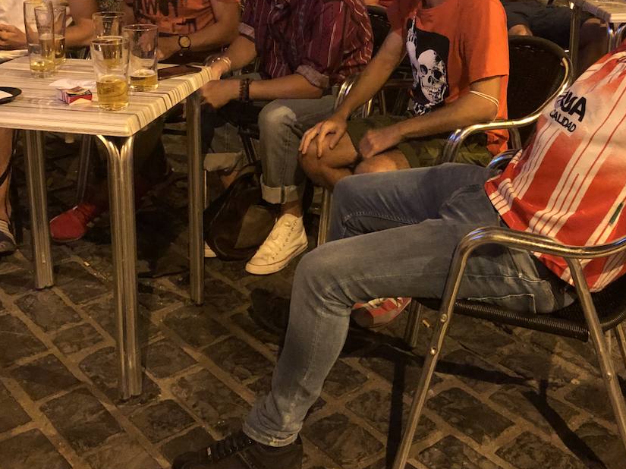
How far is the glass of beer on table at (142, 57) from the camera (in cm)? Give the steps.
Edge pixels: (139, 24), (141, 91)
Real size ≈ 20.0 cm
Size in the image = √((141 − 139)² + (91 − 24)²) = 67 px
Focal length ≈ 850 px
Depth = focal length × real size ÷ size in the image = 850 × 20.0 ÷ 67 = 253.7 cm
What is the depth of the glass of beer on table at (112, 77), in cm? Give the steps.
Edge pixels: (109, 35), (111, 111)
Real size ≈ 20.5 cm
Size in the image = √((111 − 109)² + (111 − 35)²) = 76 px
Depth = focal length × real size ÷ size in the image = 850 × 20.5 ÷ 76 = 229.3 cm
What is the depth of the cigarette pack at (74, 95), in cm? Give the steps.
Edge pixels: (59, 97), (92, 93)
Real size ≈ 9.2 cm
Size in the image = √((92 − 59)² + (97 − 93)²) = 33 px
Depth = focal length × real size ÷ size in the image = 850 × 9.2 ÷ 33 = 237.0 cm
